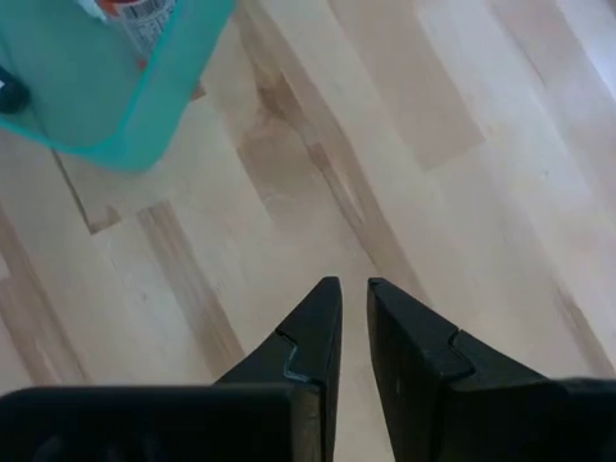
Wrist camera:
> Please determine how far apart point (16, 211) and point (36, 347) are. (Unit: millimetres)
Approximately 71 mm.
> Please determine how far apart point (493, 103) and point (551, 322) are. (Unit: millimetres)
Approximately 131 mm.
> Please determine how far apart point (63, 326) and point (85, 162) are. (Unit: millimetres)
Approximately 87 mm.
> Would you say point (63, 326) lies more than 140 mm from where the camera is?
Yes.
